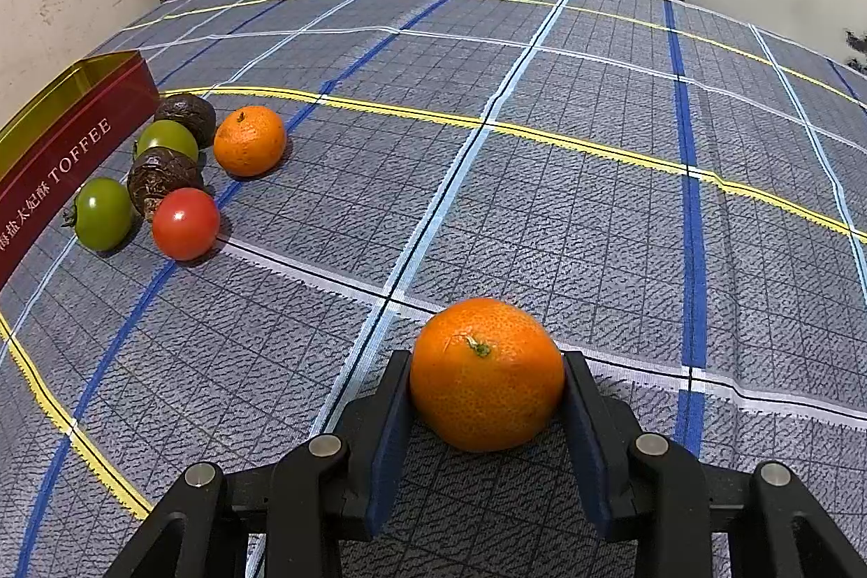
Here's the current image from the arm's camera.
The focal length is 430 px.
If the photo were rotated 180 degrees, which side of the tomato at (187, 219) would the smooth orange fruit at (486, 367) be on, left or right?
left
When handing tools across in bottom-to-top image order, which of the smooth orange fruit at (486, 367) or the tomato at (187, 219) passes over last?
the tomato
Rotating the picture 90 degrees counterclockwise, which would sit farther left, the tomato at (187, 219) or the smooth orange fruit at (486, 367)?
the tomato
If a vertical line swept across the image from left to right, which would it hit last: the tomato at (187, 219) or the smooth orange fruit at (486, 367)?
the smooth orange fruit
